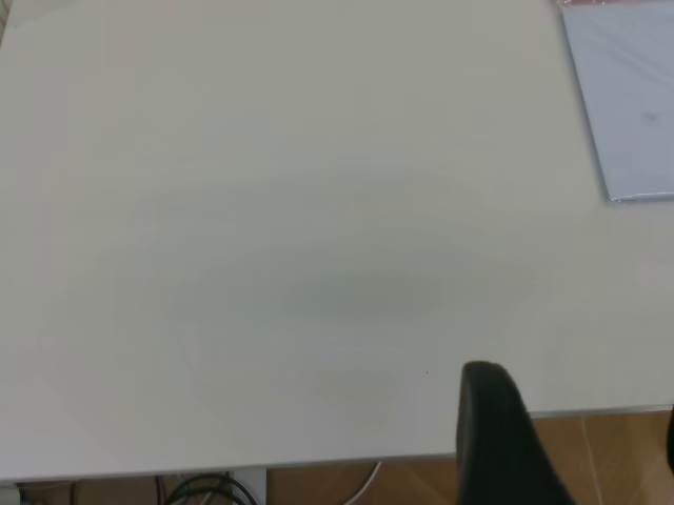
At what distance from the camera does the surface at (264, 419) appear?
46.3 cm
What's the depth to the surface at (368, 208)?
53.9 cm
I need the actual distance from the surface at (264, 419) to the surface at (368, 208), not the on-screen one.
19.1 cm
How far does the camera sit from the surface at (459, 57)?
60.7 cm
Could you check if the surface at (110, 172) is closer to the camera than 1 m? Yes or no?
yes
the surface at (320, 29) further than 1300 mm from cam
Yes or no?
no
